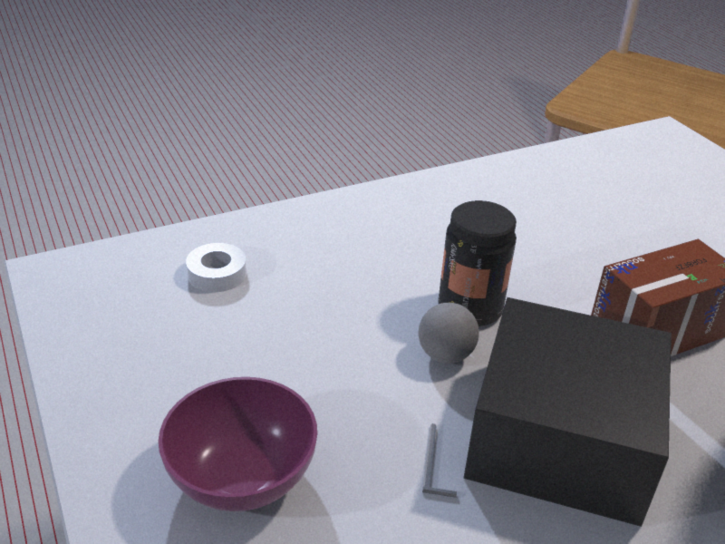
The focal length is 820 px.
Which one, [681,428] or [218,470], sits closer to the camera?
[218,470]

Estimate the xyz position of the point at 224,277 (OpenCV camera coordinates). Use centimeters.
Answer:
(-14.2, 0.6, 83.9)

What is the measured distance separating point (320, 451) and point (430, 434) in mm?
95

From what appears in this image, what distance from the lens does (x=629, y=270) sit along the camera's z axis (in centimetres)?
77.2

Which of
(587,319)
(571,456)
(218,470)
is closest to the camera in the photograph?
(571,456)

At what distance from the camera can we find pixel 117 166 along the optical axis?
2.305m

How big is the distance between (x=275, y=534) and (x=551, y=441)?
219 millimetres

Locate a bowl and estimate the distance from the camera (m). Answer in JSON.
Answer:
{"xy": [238, 442], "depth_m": 0.681}

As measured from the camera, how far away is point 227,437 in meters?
0.682

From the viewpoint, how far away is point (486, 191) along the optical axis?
40.43 inches

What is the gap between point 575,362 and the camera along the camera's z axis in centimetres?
66.2

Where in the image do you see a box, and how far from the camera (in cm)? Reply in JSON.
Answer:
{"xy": [668, 294], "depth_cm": 74.5}

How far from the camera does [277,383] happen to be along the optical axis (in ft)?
2.213

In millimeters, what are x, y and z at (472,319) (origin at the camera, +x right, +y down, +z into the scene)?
(101, 44, 752)

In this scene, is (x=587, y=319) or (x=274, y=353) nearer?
(x=587, y=319)

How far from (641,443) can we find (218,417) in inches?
13.17

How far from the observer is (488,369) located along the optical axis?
65.1cm

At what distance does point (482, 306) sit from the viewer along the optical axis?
795 mm
